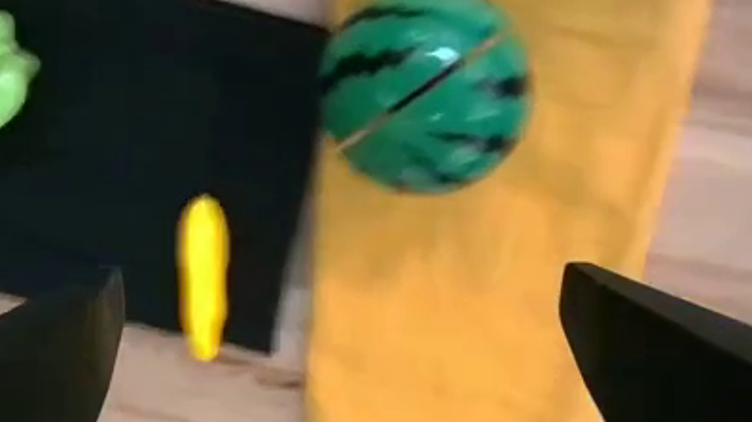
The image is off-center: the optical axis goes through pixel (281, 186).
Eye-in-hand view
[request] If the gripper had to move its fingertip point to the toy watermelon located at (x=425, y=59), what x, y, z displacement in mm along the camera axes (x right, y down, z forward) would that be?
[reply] (23, -50, 47)
